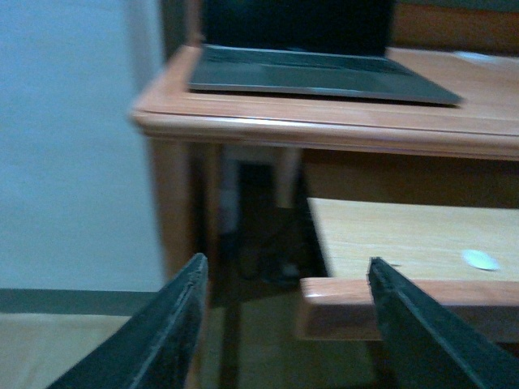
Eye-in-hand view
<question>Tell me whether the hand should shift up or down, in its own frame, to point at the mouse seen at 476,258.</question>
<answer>For pointing at the mouse seen at 476,258, the required vertical shift in the end effector's frame is down.</answer>
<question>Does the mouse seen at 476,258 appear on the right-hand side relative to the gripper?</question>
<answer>Yes</answer>
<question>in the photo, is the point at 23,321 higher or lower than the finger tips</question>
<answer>In the photo, the point at 23,321 appears lower than the finger tips.</answer>
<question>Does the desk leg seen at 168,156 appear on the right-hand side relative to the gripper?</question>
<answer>No</answer>
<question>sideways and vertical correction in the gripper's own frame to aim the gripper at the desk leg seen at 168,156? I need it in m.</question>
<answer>It's 0.095 m to the left and 0.049 m down.</answer>
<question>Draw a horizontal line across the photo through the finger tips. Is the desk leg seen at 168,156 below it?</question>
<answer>No.</answer>
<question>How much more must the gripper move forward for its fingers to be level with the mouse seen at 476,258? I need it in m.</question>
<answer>Roughly 0.132 m.</answer>
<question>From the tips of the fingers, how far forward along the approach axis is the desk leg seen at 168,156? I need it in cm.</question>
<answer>Around 21.1 cm to go.</answer>
